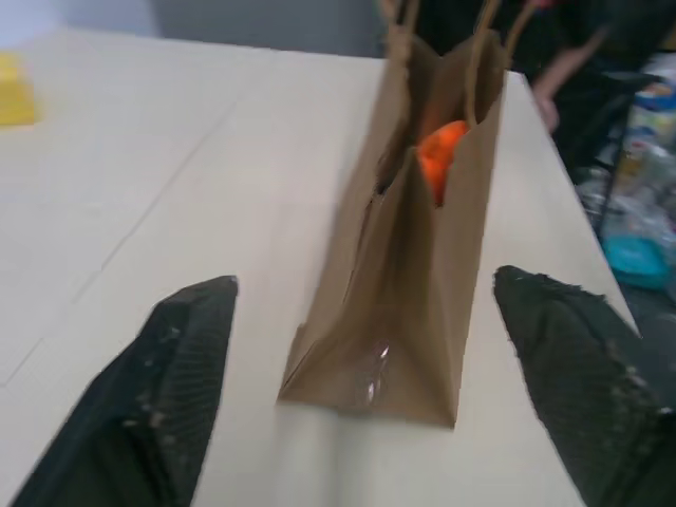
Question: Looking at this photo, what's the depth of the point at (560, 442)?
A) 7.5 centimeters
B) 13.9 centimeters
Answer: A

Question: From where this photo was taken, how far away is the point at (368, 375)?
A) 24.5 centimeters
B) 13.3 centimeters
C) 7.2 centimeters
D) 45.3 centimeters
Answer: A

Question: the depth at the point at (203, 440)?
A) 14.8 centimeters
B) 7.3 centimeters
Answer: B

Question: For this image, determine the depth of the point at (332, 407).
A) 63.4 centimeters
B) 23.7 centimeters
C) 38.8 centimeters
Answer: B

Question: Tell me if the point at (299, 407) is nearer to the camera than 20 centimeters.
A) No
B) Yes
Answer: A

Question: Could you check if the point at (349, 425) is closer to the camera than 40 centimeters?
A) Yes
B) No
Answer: A

